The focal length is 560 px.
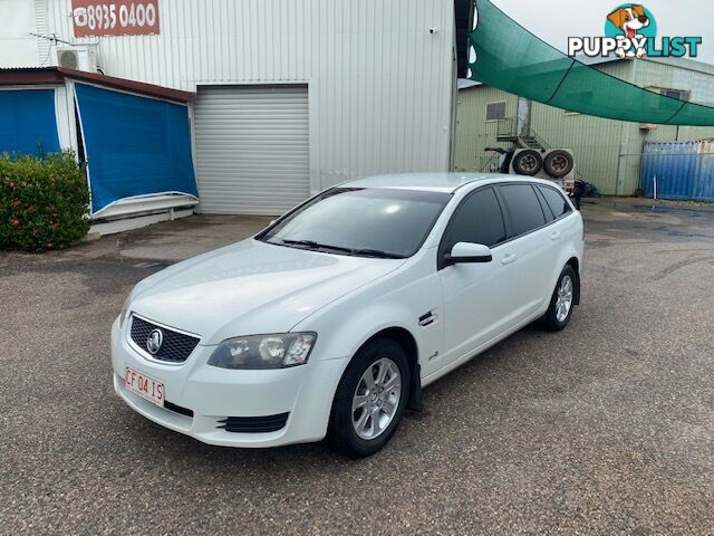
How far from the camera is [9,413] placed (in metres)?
3.53

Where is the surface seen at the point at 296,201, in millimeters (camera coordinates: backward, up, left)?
(-13625, 1606, 1471)

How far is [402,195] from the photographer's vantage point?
13.5 feet

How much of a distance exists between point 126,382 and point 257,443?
2.88 feet

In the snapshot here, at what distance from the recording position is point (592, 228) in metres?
13.1

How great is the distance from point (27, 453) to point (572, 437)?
120 inches

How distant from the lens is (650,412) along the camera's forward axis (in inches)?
142

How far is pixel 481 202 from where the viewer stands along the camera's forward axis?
4.16 meters

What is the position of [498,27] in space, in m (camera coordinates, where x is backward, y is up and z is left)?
(-13.01, 5.55, -3.26)

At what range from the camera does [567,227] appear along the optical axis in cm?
530

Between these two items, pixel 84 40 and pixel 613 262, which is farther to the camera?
pixel 84 40

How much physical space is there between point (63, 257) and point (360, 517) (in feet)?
24.3

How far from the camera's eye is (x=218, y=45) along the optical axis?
42.5ft

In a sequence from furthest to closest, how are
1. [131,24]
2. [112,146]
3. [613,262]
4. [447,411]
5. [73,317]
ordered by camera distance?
[131,24] → [112,146] → [613,262] → [73,317] → [447,411]

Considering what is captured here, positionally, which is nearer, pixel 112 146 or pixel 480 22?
pixel 112 146

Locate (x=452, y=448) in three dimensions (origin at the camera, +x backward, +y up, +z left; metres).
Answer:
(-3.14, -1.01, -0.53)

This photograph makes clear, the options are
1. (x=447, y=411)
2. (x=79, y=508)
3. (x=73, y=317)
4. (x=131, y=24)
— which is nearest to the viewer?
(x=79, y=508)

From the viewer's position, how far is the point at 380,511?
2594 millimetres

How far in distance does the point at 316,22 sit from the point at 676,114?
30.9 ft

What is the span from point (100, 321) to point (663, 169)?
21754mm

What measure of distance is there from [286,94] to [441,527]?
1198cm

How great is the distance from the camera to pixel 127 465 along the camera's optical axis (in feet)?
9.67

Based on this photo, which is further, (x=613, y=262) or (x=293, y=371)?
(x=613, y=262)
